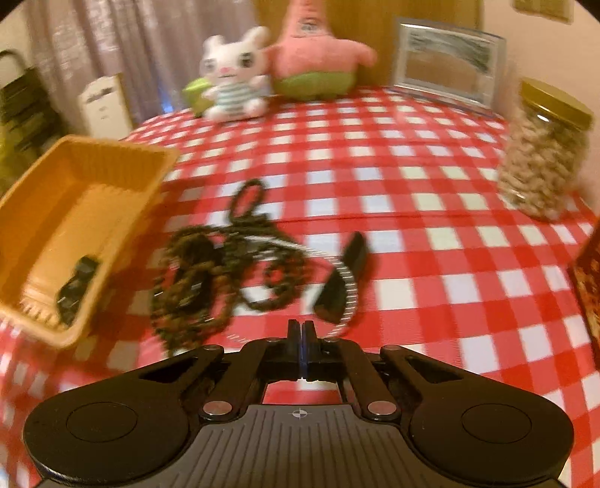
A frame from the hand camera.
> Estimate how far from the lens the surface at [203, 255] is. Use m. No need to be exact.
0.22m
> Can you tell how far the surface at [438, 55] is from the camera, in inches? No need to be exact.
15in
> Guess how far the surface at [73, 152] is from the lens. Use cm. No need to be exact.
29cm
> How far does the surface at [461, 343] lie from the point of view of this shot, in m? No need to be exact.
0.16m
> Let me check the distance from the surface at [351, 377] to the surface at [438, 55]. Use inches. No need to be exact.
23in
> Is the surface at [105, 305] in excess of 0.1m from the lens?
yes
